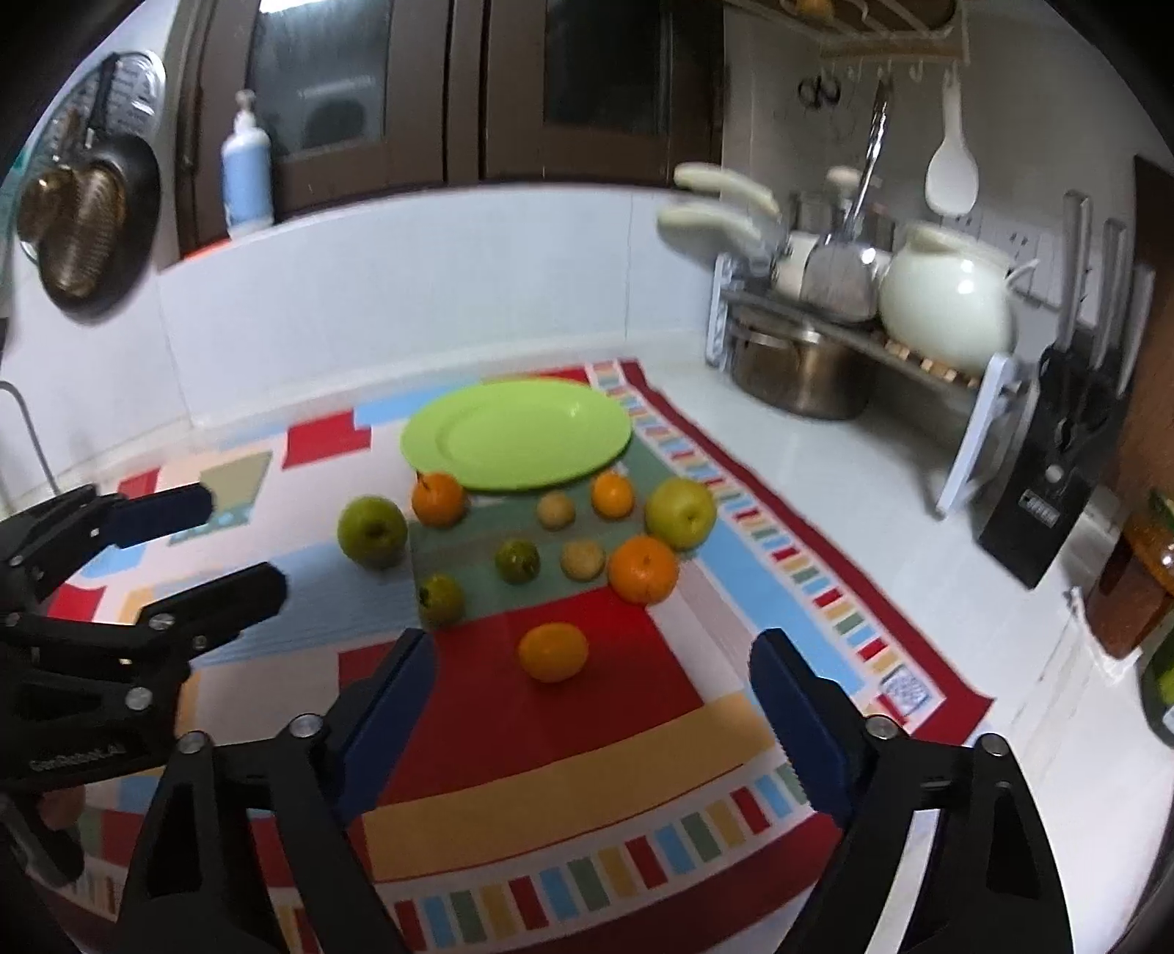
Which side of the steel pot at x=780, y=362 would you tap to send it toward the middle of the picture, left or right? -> Right
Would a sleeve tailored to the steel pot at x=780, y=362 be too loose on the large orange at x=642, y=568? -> Yes
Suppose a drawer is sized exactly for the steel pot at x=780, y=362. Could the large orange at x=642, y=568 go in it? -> Yes
